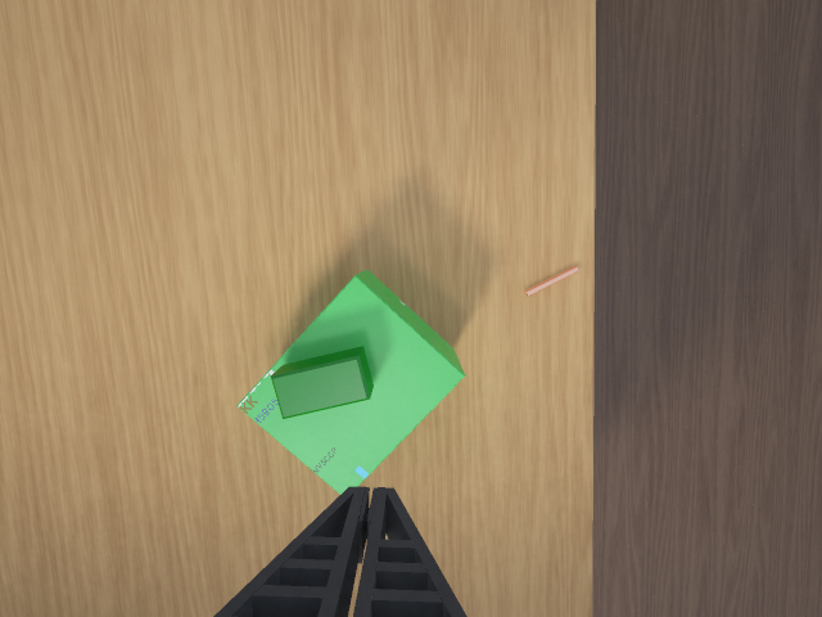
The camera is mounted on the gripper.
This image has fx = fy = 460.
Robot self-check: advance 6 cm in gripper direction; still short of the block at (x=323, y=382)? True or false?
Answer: True.
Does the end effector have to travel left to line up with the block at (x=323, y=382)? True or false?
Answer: True.
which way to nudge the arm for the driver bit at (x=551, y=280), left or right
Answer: right
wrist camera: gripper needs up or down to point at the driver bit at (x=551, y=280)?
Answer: up
